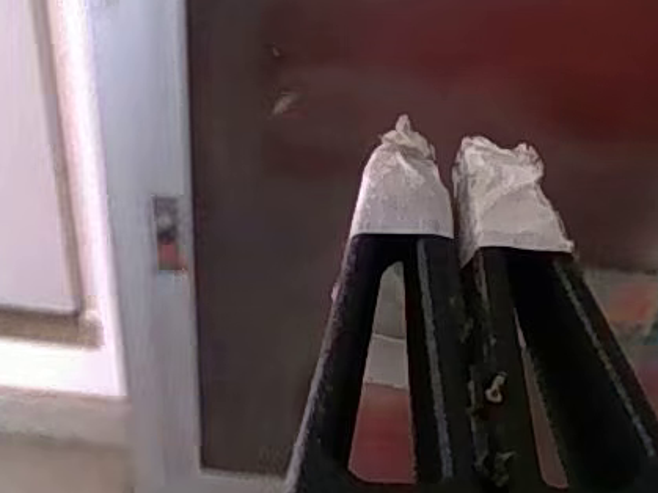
(1) The spot at (54, 358) vs the spot at (167, 184), which is nearer the lens?
Solution: spot at (167, 184)
(2) Where along the depth axis is the spot at (270, 241), counting from the camera? Measure in meters. A rough figure will do.
Solution: 0.89
(3) Depth to the spot at (244, 208), please. Measure in meters. A rough figure will do.
Solution: 0.86
(4) What distance separates the spot at (223, 126) from the camera? Measure in meters. A rough figure will do.
Solution: 0.81
(5) What is the distance between the camera and the spot at (600, 19)? Measure in meters. A rough figure will do.
Solution: 0.71
(6) Range to the spot at (90, 401)? Measure in meters. A rough figure will do.
Solution: 1.37
(7) Measure the spot at (244, 208) to the spot at (270, 241), straight line. Measure in meters. A rough figure will do.
Solution: 0.04
